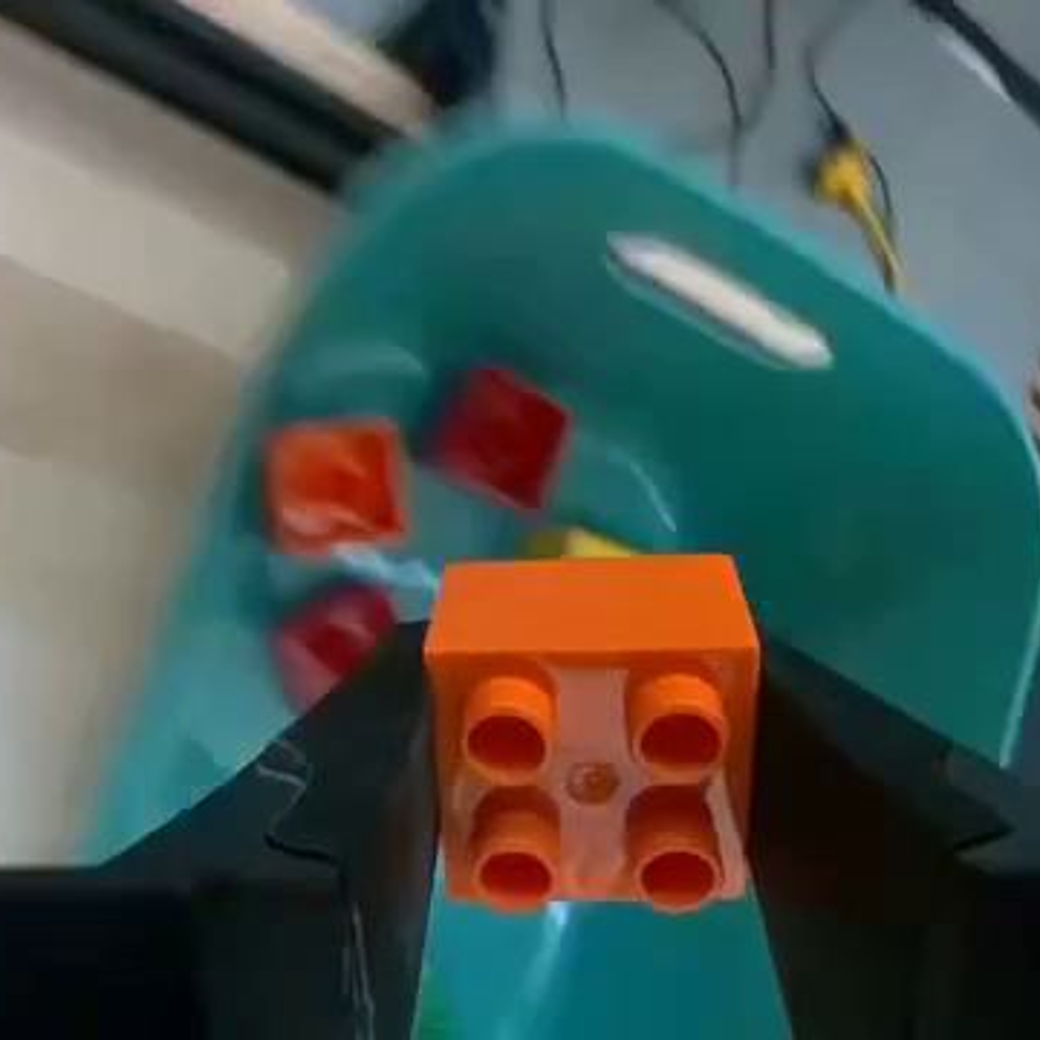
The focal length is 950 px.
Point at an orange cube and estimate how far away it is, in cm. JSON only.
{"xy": [587, 651], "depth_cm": 8.8}
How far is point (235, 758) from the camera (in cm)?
25.5
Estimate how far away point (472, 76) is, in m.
0.24
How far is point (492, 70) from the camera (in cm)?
24.3
